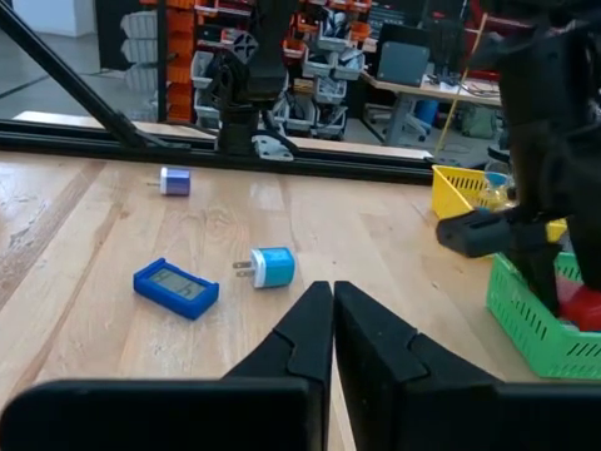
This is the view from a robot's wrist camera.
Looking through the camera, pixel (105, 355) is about 27 centimeters away.
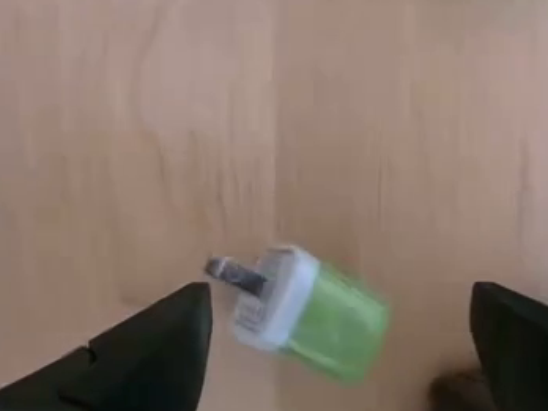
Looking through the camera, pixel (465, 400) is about 15 centimeters away.
